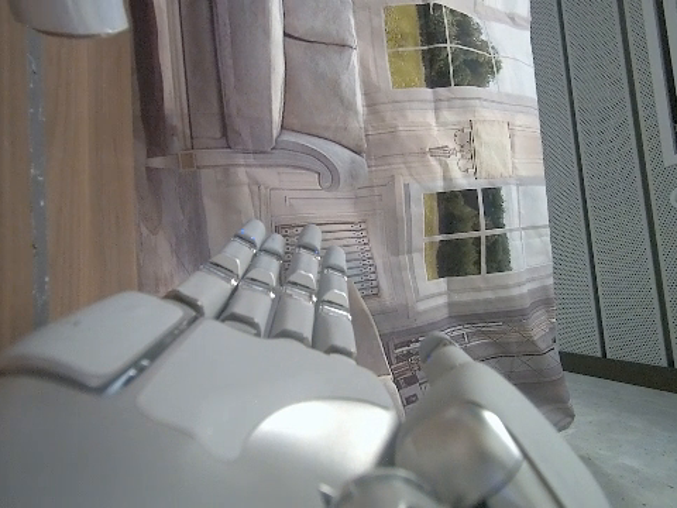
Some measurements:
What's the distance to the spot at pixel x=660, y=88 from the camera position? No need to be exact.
Approximately 109 cm.
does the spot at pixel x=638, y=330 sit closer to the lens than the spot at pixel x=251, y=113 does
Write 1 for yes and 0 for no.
0
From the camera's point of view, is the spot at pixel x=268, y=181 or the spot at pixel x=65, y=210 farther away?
The more distant is the spot at pixel x=268, y=181.
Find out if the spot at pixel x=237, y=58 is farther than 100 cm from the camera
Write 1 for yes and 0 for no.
0
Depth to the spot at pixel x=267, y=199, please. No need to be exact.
It's about 52 cm away.
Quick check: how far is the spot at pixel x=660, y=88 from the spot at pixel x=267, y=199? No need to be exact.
About 139 cm, straight-line.
